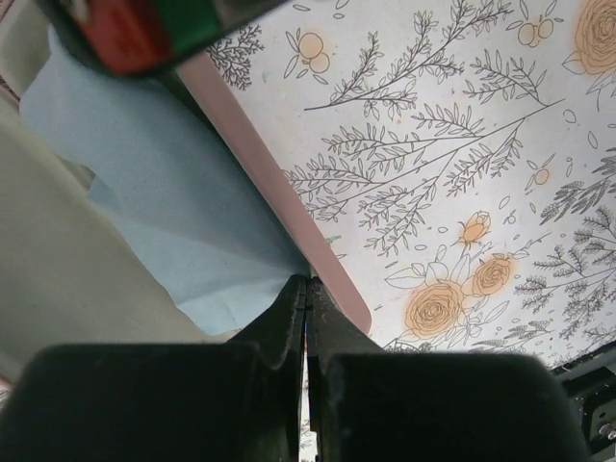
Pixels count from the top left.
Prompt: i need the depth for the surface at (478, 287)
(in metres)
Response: 0.233 metres

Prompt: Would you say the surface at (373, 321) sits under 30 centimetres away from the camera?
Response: yes

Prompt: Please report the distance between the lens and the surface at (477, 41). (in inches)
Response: 6.7 inches

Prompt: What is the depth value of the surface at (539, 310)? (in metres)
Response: 0.257 metres

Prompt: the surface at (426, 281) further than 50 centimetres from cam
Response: no

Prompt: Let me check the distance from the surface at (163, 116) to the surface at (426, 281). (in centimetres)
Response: 16.5 centimetres

